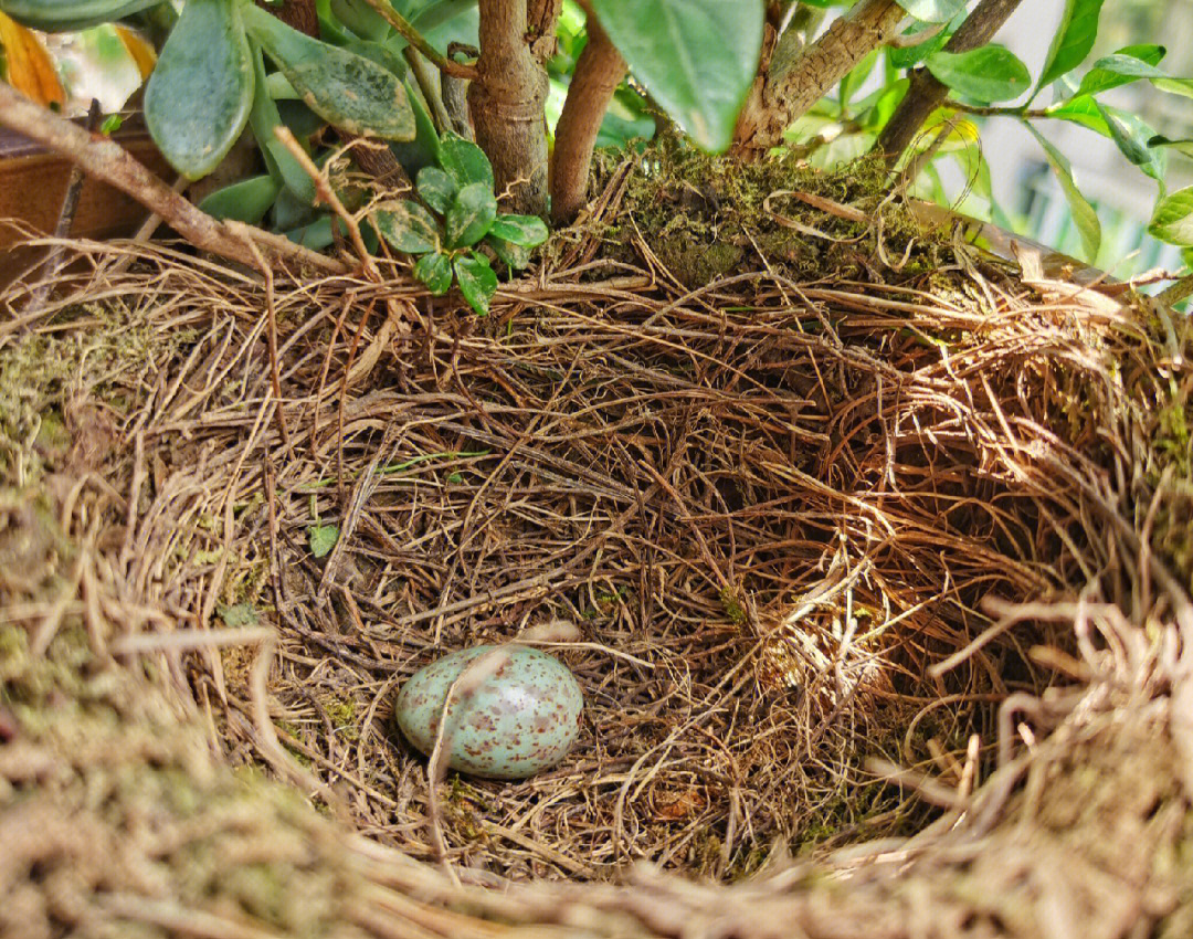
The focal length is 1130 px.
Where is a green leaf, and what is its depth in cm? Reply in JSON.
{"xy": [272, 144], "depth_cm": 19.4}
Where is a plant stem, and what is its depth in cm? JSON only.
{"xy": [582, 122], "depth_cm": 19.8}
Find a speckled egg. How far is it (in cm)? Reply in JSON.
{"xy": [494, 713], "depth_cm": 19.6}
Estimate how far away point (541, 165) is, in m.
0.21
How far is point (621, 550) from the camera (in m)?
0.23
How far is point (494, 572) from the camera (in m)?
0.22
